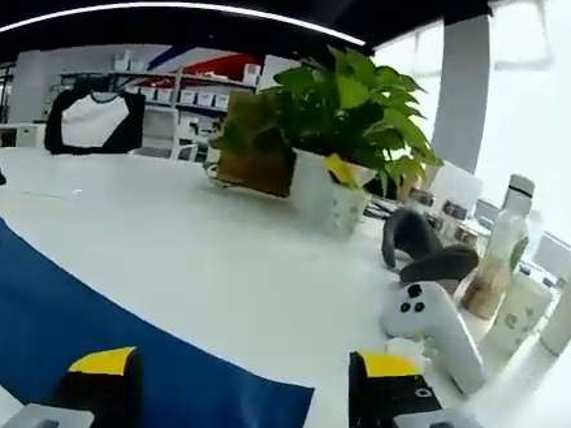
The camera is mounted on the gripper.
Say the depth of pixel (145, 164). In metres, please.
roughly 0.758 metres
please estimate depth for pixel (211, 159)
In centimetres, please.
roughly 276.0 centimetres
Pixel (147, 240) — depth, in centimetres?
roughly 29.4 centimetres
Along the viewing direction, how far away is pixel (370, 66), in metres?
roughly 0.419 metres
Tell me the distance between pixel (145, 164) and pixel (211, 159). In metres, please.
roughly 2.074 metres
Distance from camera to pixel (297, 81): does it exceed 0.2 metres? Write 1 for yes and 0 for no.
1
